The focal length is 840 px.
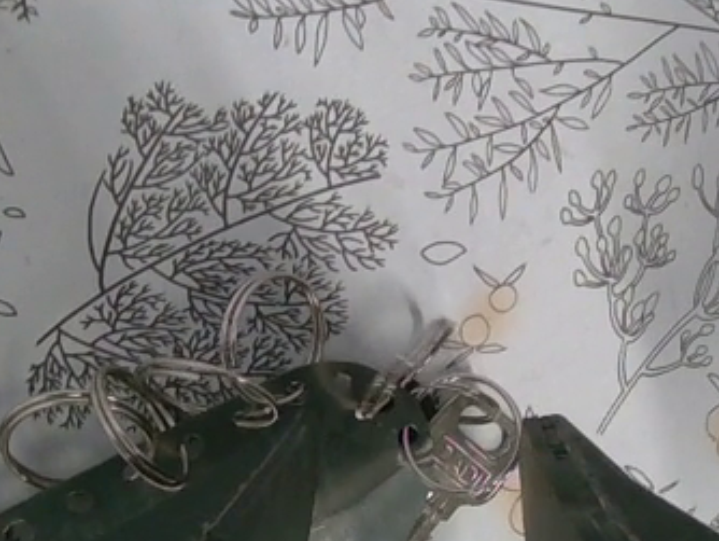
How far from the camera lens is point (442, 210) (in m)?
0.164

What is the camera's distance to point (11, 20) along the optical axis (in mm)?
136

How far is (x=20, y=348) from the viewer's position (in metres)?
0.141

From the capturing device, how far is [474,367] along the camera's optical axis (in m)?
0.170

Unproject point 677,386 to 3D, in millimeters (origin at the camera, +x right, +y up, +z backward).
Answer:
(74, -27, -189)

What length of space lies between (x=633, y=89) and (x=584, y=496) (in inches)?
4.18

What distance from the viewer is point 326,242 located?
0.156 meters

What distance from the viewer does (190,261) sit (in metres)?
0.148

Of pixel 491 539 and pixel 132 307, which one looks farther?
pixel 491 539

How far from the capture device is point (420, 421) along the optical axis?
162 mm

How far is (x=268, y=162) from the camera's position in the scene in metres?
0.151

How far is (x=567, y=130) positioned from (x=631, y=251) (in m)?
0.031

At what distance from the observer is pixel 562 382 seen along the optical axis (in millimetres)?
178

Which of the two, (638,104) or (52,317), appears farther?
(638,104)

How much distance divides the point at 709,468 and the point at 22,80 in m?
0.168

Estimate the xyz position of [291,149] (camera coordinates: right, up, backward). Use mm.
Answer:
(-12, 21, -153)

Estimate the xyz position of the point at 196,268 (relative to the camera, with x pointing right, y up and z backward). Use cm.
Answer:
(-2.8, 0.0, -14.9)

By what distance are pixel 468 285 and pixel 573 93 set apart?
0.045 metres

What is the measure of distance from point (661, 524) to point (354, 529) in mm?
83

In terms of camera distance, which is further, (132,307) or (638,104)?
(638,104)

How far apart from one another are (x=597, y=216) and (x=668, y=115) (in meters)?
0.028
